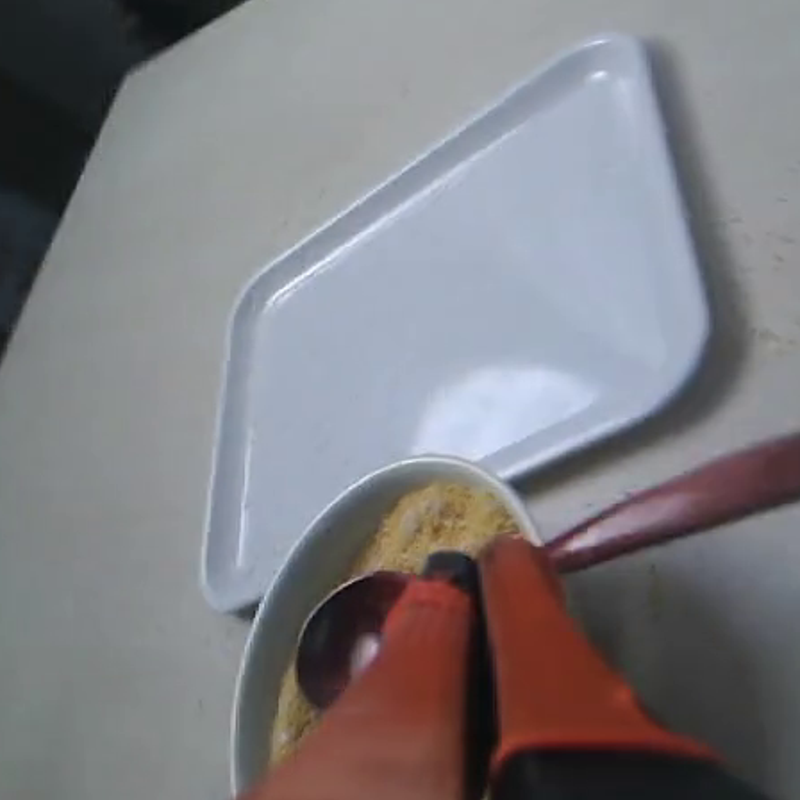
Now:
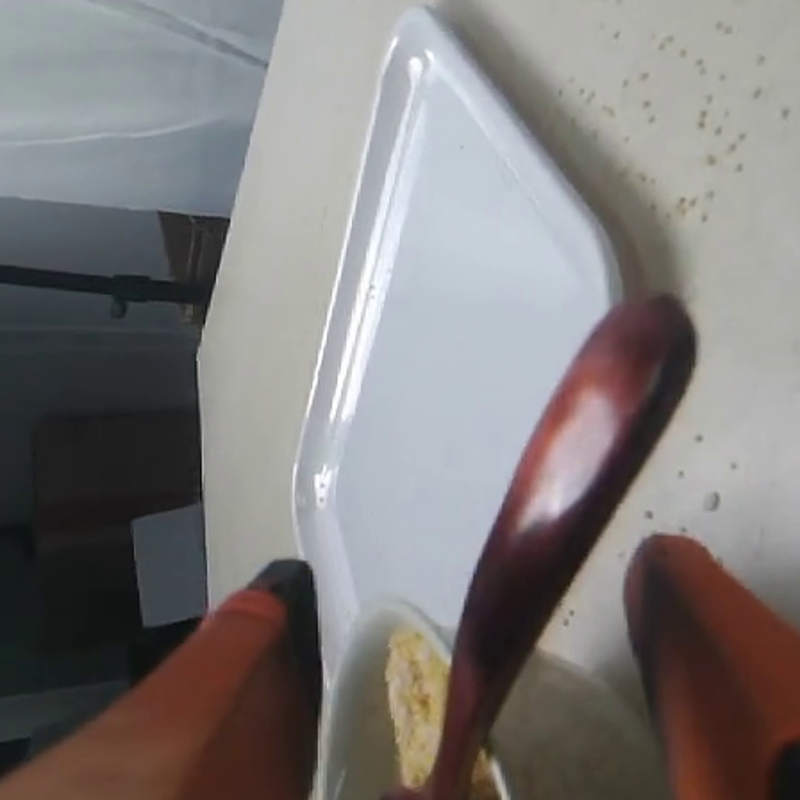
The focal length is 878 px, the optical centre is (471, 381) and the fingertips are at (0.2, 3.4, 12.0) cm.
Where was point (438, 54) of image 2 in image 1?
[630, 82]
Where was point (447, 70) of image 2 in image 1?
[630, 95]
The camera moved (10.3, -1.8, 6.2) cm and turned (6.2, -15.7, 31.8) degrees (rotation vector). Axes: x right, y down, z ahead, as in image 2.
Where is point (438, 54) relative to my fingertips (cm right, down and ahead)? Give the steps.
Same point in image 1: (630, 82)
Lens distortion: small
Without the rotation = (630, 82) rotated by (-6.2, 15.7, -31.8) degrees = (706, 60)
Shift in x = 706 - 438 = 268 px
Pixels from centre = 706 - 471 = 235 px
Depth = (focal length * move right - pixels from centre * move ahead) / shift = (878 * 10.3 - 235 * 6.2) / 268 = (9043.4 - 1457) / 268 = 7586.4 / 268 = 28.3 cm
Right of the camera = (x - centre x) * depth / focal length = (438 - 471) * 28.3 / 878 = -1.1 cm
Down from the camera = (y - centre y) * depth / focal length = (54 - 381) * 28.3 / 878 = -10.5 cm
From the fingertips = (right, down, depth) - fingertips = (-1.1, -10.5, 28.3) - (0.2, 3.4, 12.0) = (-1.3, -13.9, 16.3) cm
Would closing now pinch that exact spot? no
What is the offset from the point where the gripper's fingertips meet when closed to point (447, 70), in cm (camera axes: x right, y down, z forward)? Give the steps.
Same point in image 1: (630, 95)
Lens distortion: small
Without the rotation = (630, 95) rotated by (-6.2, 15.7, -31.8) degrees = (713, 71)
Shift in x = 713 - 447 = 266 px
Pixels from centre = 713 - 471 = 242 px
Depth = (focal length * move right - pixels from centre * move ahead) / shift = (878 * 10.3 - 242 * 6.2) / 266 = (9043.4 - 1500.4) / 266 = 7543 / 266 = 28.4 cm
Right of the camera = (x - centre x) * depth / focal length = (447 - 471) * 28.4 / 878 = -0.8 cm
Down from the camera = (y - centre y) * depth / focal length = (70 - 381) * 28.4 / 878 = -10.1 cm
From the fingertips = (right, down, depth) - fingertips = (-0.8, -10.1, 28.4) - (0.2, 3.4, 12.0) = (-1.0, -13.5, 16.4) cm
Would closing now pinch that exact spot? no
